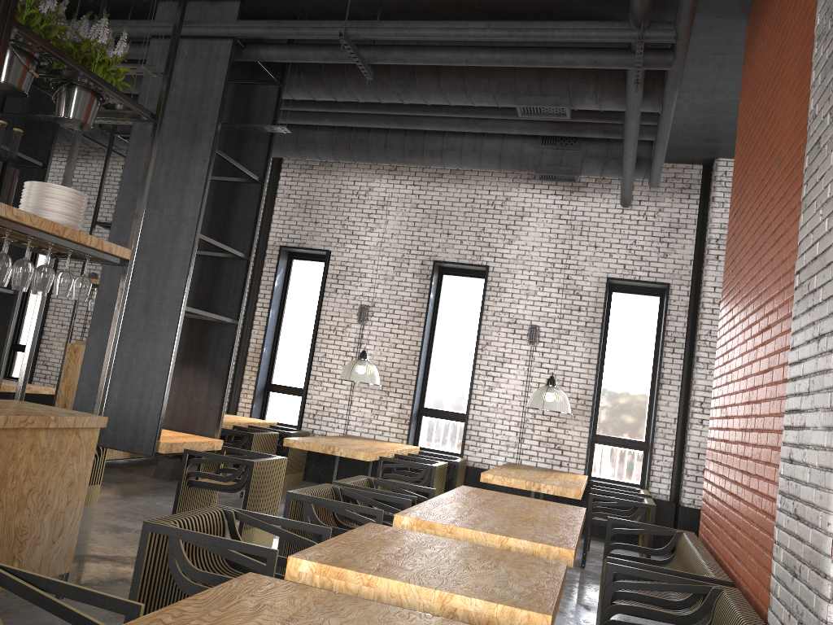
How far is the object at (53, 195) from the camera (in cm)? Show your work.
Edges: (20, 200), (86, 194)
Physical span ≈ 38.2 cm
Span in the image = sqrt((86 - 20)^2 + (200 - 194)^2) = 66 px
Focal length ≈ 720 px
Depth = focal length * physical span / span in the image = 720 * 38.2 / 66 = 416.7 cm
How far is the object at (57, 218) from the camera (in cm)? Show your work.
Edges: (36, 215), (83, 217)
Physical span ≈ 27.2 cm
Span in the image = sqrt((83 - 36)^2 + (217 - 215)^2) = 47 px
Depth = focal length * physical span / span in the image = 720 * 27.2 / 47 = 416.7 cm
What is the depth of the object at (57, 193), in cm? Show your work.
Edges: (20, 201), (86, 194)
Physical span ≈ 37.8 cm
Span in the image = sqrt((86 - 20)^2 + (201 - 194)^2) = 66 px
Depth = focal length * physical span / span in the image = 720 * 37.8 / 66 = 412.4 cm
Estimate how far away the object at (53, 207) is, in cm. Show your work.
Edges: (19, 208), (86, 208)
Physical span ≈ 38.4 cm
Span in the image = 86 - 19 = 67 px
Depth = focal length * physical span / span in the image = 720 * 38.4 / 67 = 412.7 cm
